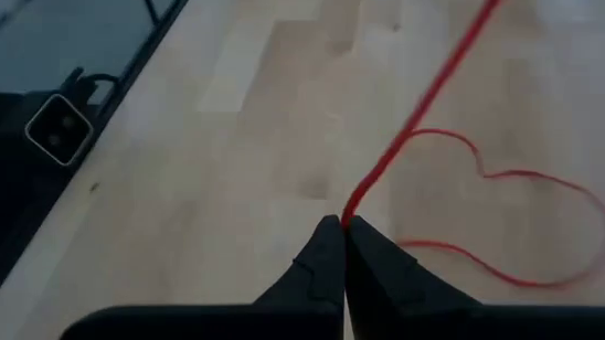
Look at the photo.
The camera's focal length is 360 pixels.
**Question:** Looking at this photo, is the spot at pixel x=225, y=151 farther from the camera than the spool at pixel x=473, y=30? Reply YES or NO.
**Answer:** NO

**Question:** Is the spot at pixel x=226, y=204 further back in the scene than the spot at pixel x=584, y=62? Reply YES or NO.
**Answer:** NO

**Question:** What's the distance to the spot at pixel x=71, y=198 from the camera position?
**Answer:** ~10.8 inches

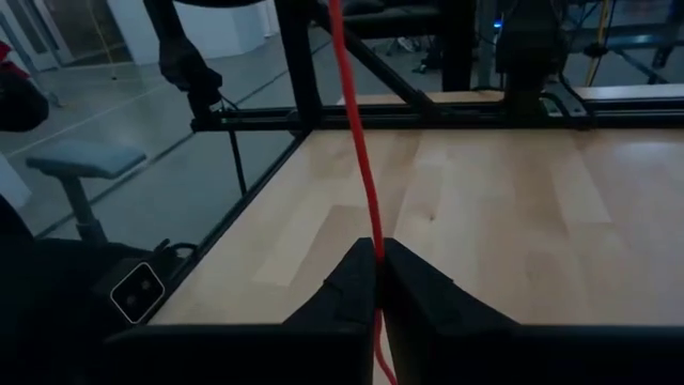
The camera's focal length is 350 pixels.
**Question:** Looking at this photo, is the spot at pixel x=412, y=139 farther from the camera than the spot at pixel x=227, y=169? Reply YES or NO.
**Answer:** NO

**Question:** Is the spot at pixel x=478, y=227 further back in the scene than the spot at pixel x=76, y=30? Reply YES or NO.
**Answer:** NO

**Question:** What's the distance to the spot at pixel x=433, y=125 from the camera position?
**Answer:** ~23.2 inches

